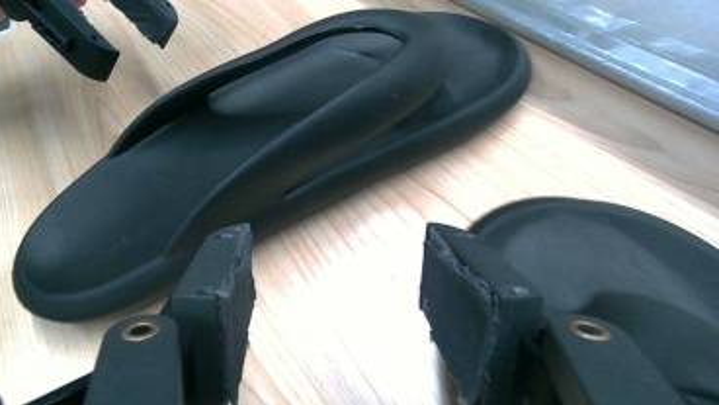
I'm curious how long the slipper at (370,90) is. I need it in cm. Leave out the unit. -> 28.4
